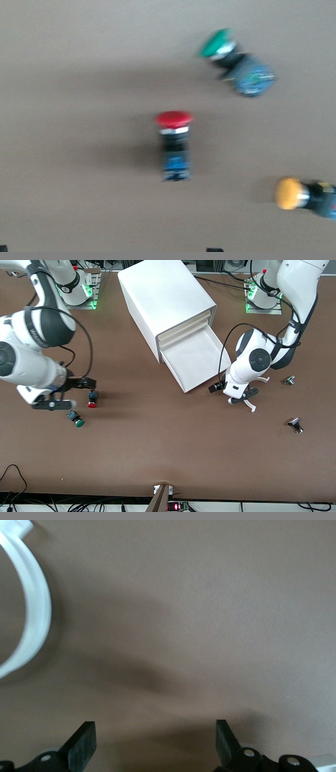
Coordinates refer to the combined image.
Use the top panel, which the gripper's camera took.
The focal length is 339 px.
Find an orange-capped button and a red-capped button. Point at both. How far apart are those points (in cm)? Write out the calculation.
Orange-capped button: pixel (313, 195), depth ≈ 39.6 cm
Red-capped button: pixel (174, 146), depth ≈ 38.9 cm
Difference across the image ≈ 17.5 cm
Depth difference = 39.6 - 38.9 = 0.7 cm
Straight-line distance = sqrt(difference across the image^2 + depth difference^2) = sqrt(17.5^2 + 0.7^2) = 17.5 cm
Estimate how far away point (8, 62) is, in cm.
40.5
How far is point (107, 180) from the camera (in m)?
0.437
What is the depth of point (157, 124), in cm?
41.2
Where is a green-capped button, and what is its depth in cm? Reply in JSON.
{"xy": [235, 63], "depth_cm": 36.3}
